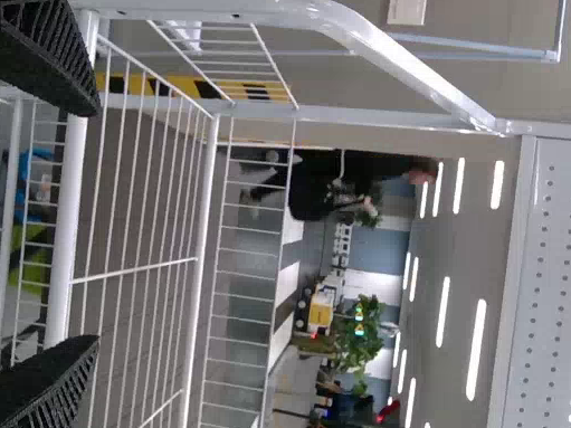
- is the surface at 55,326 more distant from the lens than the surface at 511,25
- no
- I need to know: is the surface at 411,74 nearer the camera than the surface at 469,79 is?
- yes
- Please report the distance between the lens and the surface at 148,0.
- 0.27 m
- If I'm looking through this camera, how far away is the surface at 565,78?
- 1.38 m
